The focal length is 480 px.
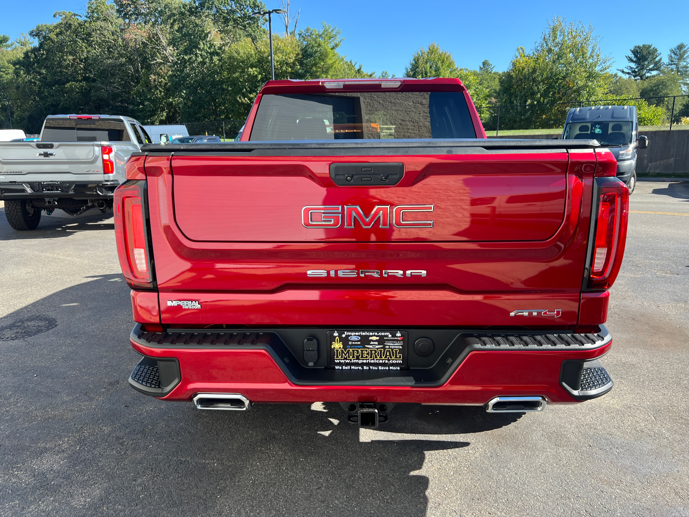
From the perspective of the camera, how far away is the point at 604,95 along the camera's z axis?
42125 mm

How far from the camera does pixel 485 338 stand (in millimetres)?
2266

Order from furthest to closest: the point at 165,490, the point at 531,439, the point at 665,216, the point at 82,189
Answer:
the point at 665,216, the point at 82,189, the point at 531,439, the point at 165,490

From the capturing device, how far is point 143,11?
57812 mm

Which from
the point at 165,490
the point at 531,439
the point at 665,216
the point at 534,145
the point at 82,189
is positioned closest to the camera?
the point at 534,145

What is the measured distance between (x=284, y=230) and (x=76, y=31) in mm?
70049

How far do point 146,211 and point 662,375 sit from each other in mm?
3901

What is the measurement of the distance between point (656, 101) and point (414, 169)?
2961 centimetres

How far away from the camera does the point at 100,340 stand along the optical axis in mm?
4527

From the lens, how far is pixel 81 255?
795cm

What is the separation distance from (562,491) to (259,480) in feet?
5.19

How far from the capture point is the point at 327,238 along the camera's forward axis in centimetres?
220

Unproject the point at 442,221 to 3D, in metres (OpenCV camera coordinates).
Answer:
(0.44, -0.17, 2.18)

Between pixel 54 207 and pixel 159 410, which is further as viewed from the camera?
pixel 54 207

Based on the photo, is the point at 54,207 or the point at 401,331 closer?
the point at 401,331

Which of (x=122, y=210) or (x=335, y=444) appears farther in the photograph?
(x=335, y=444)

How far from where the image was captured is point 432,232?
7.19 feet

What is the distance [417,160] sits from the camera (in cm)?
214

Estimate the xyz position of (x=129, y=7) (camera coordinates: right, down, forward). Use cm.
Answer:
(-2547, -2975, 5738)

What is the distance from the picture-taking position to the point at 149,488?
254cm

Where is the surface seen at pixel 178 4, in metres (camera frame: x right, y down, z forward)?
(-19.44, -29.73, 56.75)

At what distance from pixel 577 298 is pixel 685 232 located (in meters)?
8.94

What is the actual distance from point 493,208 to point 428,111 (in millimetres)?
1866
